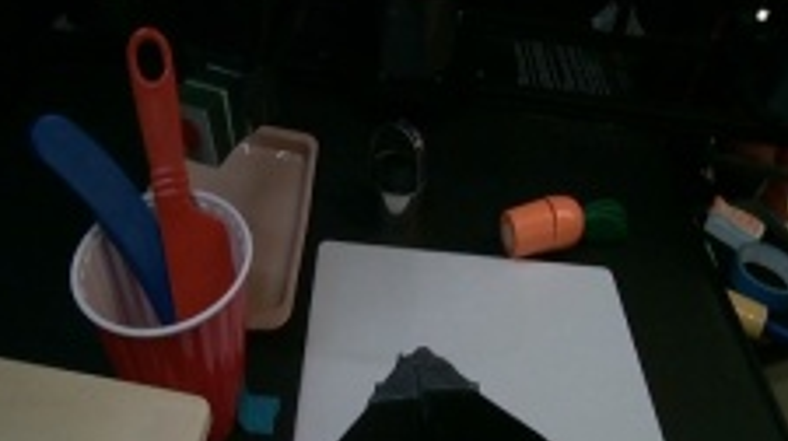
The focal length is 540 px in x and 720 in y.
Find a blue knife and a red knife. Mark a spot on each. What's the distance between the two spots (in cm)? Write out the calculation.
Blue knife: at (96, 194), depth ≈ 30.8 cm
Red knife: at (159, 141), depth ≈ 30.8 cm
Offset in the image plane ≈ 4.3 cm
Depth offset = 30.8 - 30.8 = 0.0 cm
Straight-line distance = √(offset in the image plane² + depth offset²) = √(4.3² + 0.0²) = 4.3 cm
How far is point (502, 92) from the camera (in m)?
0.657
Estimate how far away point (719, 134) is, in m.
0.687
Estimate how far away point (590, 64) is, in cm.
76.5
